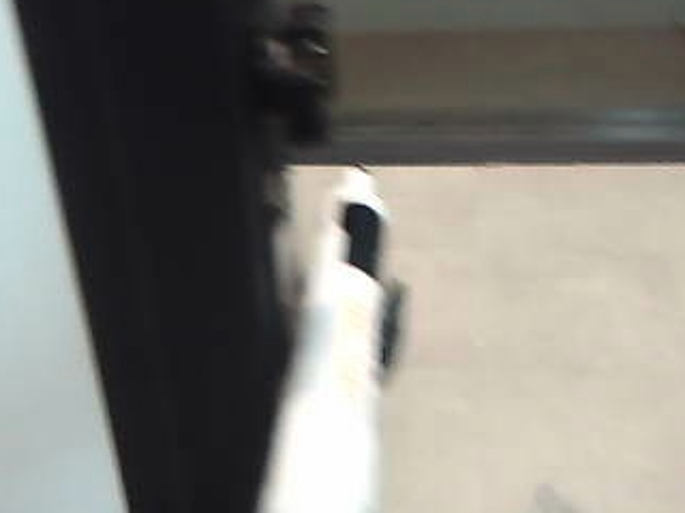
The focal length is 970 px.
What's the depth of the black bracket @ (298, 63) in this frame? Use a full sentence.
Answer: The camera is separated from the black bracket @ (298, 63) by 5.5 inches.
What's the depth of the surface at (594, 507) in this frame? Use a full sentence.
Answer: The camera is separated from the surface at (594, 507) by 47.8 inches.
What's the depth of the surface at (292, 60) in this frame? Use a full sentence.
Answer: The camera is separated from the surface at (292, 60) by 5.5 inches.
